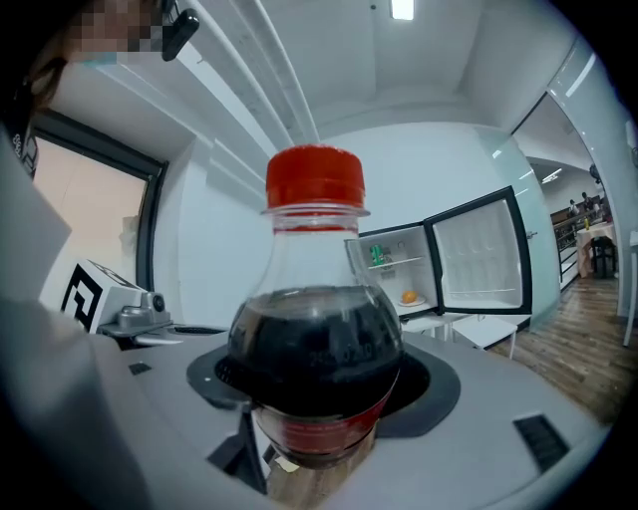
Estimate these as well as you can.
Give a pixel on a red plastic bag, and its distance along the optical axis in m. This photo doesn't show any red plastic bag.
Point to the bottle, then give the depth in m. (316, 338), 0.059 m
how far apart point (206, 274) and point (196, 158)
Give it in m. 0.545 m
